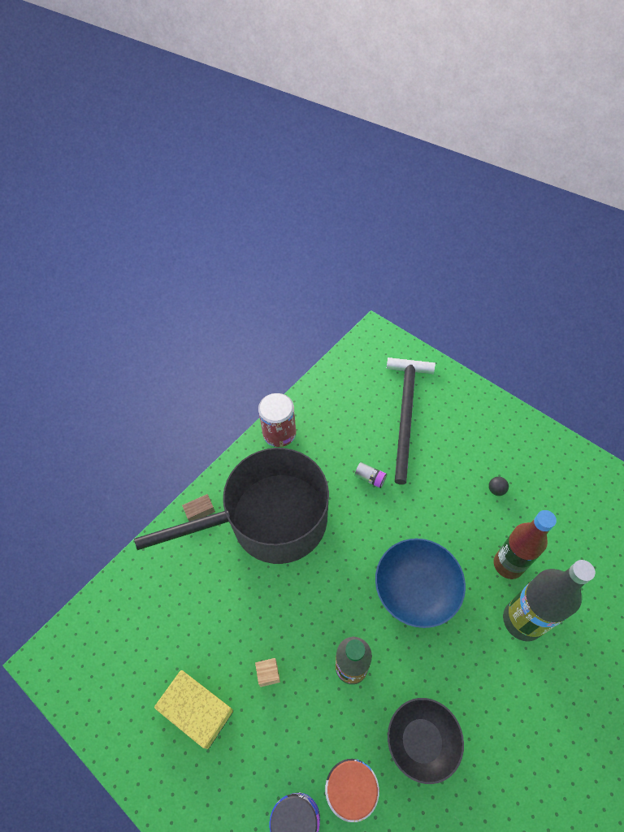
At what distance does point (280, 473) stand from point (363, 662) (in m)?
0.44

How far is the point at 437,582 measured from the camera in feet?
3.70

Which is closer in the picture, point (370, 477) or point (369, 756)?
point (369, 756)

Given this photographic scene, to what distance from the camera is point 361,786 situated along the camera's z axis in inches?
33.04

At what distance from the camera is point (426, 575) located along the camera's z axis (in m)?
1.14

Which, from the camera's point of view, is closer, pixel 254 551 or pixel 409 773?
pixel 409 773

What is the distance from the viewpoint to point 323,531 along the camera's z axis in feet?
3.84

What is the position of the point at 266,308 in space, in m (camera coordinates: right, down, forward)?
(-0.196, -0.468, 2.566)

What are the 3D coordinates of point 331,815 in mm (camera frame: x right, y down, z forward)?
(32, 636, 941)

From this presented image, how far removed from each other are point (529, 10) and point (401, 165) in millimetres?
846

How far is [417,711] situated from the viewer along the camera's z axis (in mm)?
1003

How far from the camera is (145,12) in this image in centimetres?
359.5

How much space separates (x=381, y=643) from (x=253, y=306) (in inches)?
70.18

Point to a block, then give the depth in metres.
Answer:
(198,508), 1.196 metres

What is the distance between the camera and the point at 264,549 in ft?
3.57

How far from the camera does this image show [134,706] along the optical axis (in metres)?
1.03

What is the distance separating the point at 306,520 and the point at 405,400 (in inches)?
13.88

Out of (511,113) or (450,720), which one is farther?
(511,113)
